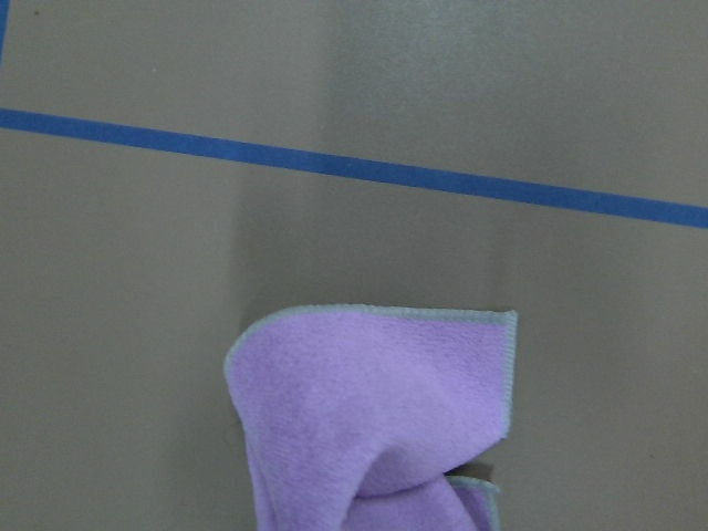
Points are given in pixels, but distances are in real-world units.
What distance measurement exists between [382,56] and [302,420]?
0.180 meters

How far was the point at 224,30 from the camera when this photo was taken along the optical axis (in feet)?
0.864

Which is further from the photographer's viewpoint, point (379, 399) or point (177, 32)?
point (177, 32)

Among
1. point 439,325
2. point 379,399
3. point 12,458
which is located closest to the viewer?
point 379,399

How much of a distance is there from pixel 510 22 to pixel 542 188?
3.31 inches

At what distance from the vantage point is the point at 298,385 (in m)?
0.190

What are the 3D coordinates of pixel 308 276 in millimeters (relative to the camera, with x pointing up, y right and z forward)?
(-6, -24, 260)

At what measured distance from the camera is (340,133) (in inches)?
10.22

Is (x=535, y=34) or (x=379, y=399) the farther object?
(x=535, y=34)

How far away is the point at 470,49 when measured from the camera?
10.03 inches

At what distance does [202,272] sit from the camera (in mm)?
264

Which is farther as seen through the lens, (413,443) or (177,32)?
(177,32)

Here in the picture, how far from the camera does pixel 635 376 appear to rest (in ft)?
0.820

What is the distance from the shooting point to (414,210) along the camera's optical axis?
0.257 metres

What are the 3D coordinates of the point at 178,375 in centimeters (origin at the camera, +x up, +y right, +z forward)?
(-5.8, -9.2, 26.5)

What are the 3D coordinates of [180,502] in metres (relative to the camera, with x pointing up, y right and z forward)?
(-0.124, -0.091, 0.266)

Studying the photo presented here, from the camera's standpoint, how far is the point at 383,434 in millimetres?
182

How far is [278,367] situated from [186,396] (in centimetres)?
9.2

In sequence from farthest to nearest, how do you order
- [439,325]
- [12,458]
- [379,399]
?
1. [12,458]
2. [439,325]
3. [379,399]

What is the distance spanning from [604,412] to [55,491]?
11.25 inches

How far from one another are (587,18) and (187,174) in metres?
0.215

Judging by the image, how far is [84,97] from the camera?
0.269 meters

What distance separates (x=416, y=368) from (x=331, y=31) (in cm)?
17.3
